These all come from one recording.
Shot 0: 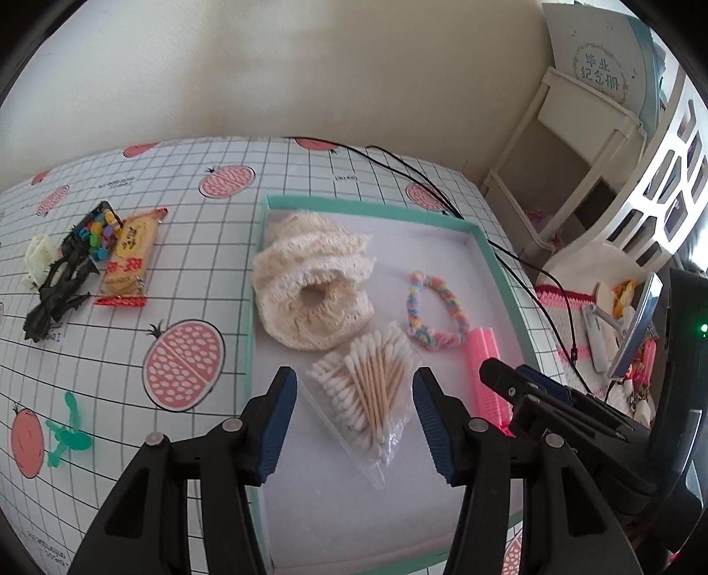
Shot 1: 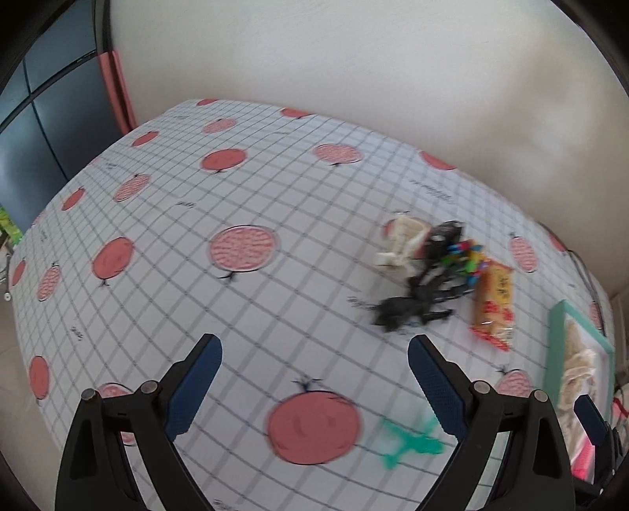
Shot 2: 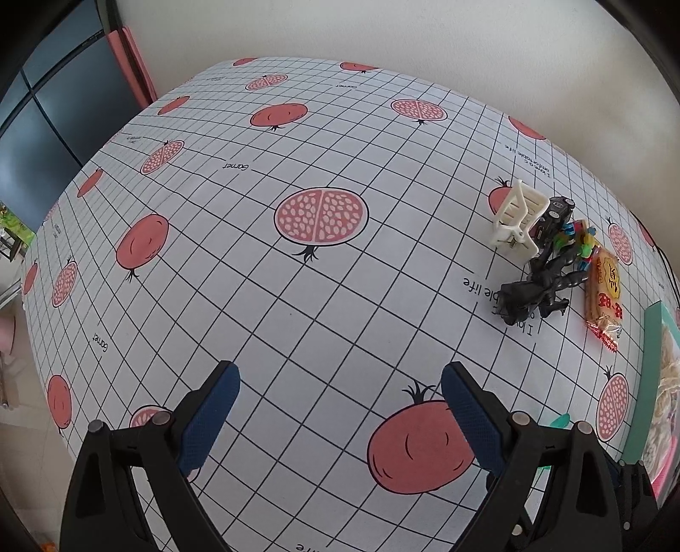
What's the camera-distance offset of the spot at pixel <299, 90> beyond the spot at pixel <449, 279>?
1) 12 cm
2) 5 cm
1)
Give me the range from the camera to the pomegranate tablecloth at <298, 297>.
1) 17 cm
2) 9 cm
1)
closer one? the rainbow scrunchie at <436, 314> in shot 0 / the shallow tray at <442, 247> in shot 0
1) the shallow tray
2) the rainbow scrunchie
2)
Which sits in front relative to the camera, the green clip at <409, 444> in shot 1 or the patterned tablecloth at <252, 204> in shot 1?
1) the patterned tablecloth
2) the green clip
2)
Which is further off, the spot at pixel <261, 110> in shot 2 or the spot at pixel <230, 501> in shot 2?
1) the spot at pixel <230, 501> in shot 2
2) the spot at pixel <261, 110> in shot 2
2)
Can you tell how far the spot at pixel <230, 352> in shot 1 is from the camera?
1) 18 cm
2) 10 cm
1)
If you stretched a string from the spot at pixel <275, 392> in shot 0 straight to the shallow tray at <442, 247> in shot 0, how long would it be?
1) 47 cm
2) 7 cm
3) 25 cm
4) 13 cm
3)
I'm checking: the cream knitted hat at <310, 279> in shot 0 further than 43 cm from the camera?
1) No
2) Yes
1)
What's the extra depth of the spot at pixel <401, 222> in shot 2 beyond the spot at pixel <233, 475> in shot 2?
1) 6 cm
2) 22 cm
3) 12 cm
1)
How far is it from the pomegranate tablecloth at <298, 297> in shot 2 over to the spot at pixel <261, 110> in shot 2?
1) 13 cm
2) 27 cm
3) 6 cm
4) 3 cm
2)
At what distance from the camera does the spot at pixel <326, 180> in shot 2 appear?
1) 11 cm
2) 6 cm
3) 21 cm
3)
